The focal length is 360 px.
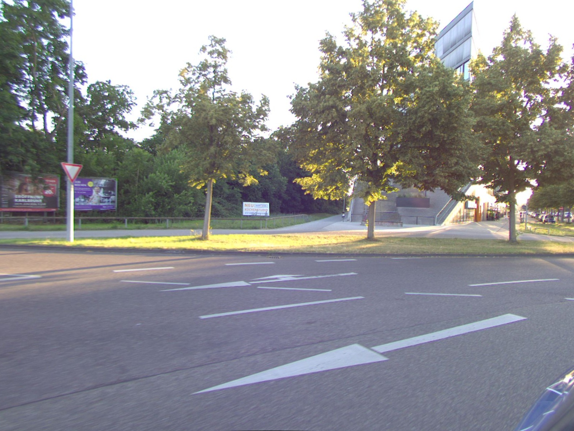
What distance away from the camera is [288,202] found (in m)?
66.7

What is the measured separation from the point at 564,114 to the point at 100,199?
30995 mm

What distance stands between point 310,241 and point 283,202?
50.8 metres

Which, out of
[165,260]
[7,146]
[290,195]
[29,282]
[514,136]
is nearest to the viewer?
[29,282]

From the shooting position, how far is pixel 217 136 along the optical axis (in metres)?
15.7

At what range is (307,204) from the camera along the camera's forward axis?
74.0 m

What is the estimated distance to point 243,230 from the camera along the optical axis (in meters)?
22.4

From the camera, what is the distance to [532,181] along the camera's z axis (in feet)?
69.3

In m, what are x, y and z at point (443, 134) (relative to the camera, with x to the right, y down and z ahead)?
(6.66, -3.31, 15.49)

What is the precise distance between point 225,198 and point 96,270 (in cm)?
3647

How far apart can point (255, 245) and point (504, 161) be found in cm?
1897

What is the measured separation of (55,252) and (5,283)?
520 cm

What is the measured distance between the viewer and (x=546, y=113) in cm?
1937

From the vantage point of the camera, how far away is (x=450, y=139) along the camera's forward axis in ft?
51.3

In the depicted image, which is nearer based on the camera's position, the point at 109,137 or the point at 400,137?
the point at 400,137

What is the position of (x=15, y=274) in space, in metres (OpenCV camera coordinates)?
(-5.83, 1.22, 7.42)

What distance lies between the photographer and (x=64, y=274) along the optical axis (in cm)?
765

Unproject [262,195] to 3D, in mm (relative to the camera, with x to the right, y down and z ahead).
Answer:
(-4387, -3325, 63175)

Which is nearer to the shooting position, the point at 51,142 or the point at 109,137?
the point at 51,142

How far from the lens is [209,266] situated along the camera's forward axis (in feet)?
30.5

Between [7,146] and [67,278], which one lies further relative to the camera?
[7,146]

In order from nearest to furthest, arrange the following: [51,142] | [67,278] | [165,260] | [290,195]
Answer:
[67,278], [165,260], [51,142], [290,195]

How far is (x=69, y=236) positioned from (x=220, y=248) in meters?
7.90
